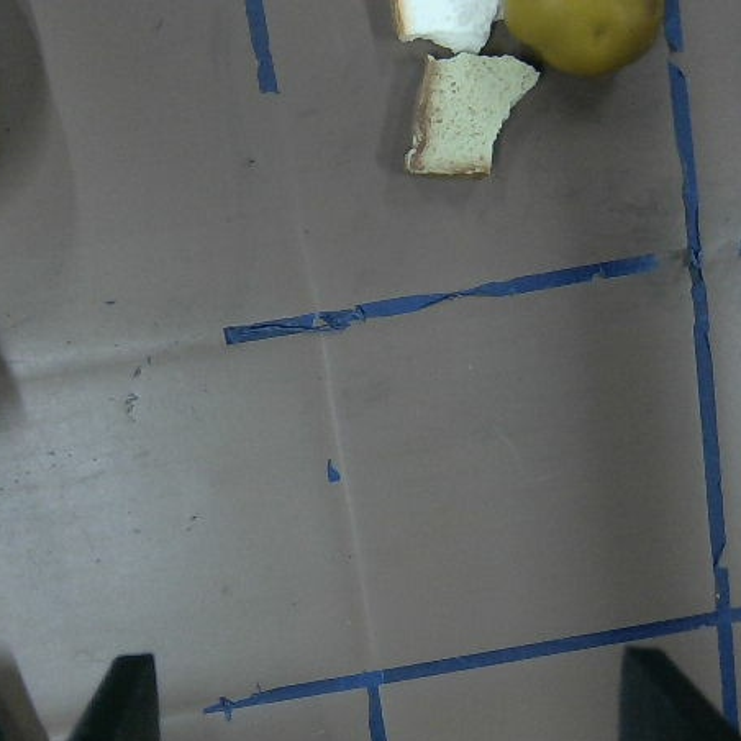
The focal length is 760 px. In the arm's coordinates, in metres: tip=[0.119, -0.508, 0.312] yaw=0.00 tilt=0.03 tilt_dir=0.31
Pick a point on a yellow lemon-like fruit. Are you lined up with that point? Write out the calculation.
Yellow lemon-like fruit: at (581, 36)
Where the gripper would land: (335, 434)
Gap right in the image ≈ 0.131 m
Gap up in the image ≈ 0.216 m
Image right, in the arm's axes = (cos(yaw), sin(yaw)) = (cos(0.00), sin(0.00)) = (1.000, 0.000)
Image up, in the arm's axes = (-sin(yaw), cos(yaw)) = (0.000, 1.000)
Move = gap right × image right + gap up × image up = 0.131 × (1.000, 0.000) + 0.216 × (0.000, 1.000) = (0.131, 0.216) m
New position = tip + move = (0.119, -0.508) + (0.131, 0.216) = (0.250, -0.292) m
Length of the move = √(0.131² + 0.216²) = 0.253 m
Lined up (within 0.02 m)? 0.253 ≥ 0.02, so no
